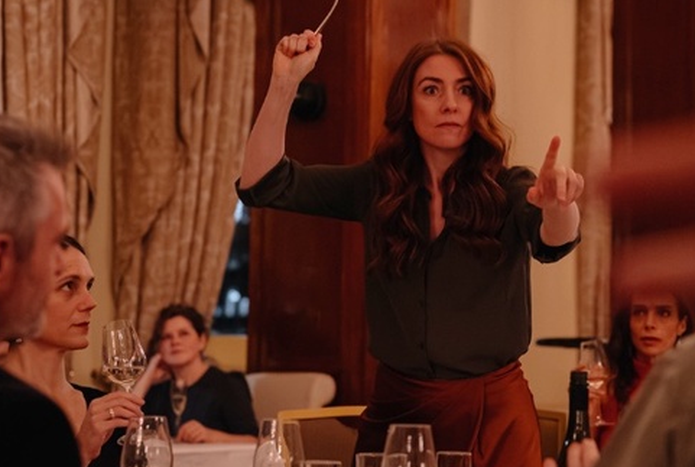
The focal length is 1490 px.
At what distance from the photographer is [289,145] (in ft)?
17.5

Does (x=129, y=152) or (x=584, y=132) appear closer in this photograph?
(x=129, y=152)

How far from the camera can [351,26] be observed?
5187 millimetres

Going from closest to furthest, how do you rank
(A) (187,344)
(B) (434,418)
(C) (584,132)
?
(B) (434,418)
(A) (187,344)
(C) (584,132)

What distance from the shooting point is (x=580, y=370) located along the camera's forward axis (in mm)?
2421

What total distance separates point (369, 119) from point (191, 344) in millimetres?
974

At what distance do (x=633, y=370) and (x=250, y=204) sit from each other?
1.10 m

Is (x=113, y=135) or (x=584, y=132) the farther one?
(x=584, y=132)

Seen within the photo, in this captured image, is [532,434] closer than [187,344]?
Yes

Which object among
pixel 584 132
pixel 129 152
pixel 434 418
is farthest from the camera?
pixel 584 132

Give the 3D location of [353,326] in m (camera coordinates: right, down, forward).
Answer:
(0.02, 0.31, 5.10)

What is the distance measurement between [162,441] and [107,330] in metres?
0.99

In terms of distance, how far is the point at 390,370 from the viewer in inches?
120

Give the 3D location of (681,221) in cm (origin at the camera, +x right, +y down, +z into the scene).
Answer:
(13, 0, 55)

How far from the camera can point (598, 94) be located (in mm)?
8525

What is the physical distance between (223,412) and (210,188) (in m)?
1.57

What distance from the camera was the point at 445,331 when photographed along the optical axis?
9.76ft

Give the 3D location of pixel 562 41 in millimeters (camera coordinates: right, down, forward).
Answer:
(1265, -1131, 8668)

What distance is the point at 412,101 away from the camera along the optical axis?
124 inches

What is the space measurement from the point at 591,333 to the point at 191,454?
4635 mm

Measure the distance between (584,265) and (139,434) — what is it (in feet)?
20.8

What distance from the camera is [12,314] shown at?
4.92 feet

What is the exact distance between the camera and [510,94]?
8.35 metres
